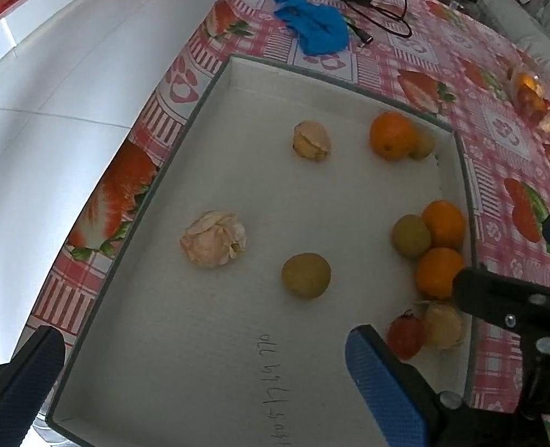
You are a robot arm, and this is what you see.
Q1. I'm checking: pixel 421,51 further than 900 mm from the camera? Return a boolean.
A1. False

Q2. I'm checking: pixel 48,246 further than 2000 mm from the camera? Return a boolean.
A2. False

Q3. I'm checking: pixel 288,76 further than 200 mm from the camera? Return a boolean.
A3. True

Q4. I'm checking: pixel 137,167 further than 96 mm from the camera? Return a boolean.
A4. True

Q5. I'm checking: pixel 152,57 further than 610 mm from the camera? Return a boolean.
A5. True

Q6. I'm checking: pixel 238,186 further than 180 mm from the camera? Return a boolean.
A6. True

